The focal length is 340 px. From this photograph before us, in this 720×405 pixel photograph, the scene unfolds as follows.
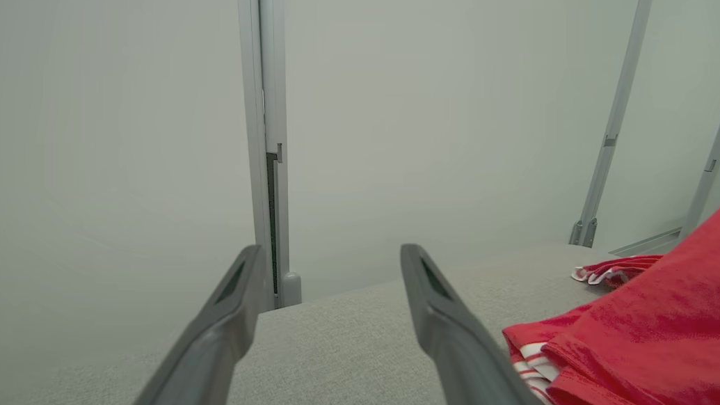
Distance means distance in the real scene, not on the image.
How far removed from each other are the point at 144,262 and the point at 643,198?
59.61 inches

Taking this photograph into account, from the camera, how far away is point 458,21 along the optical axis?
0.71m

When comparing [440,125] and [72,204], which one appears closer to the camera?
[72,204]

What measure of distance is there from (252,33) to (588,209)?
1.09m

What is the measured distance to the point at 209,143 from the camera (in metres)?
0.56

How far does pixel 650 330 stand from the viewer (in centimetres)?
24.4

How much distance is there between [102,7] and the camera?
45.2 centimetres

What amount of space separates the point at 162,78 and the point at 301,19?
9.57 inches

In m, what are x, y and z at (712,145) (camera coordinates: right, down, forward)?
(1.304, -0.211, 1.269)

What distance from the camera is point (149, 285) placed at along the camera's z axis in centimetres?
56.9

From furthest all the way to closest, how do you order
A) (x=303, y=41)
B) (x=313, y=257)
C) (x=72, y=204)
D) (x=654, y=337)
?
(x=313, y=257)
(x=303, y=41)
(x=72, y=204)
(x=654, y=337)

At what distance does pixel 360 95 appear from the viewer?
0.67 m

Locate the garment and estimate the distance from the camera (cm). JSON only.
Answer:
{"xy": [660, 339], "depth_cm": 23.8}

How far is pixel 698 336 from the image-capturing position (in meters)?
0.23

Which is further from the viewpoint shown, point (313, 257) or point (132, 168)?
point (313, 257)

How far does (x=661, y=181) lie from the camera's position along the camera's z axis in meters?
1.21

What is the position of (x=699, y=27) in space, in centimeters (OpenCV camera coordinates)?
(103.5, -53.5, 105.6)

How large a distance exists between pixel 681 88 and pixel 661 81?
0.417 ft
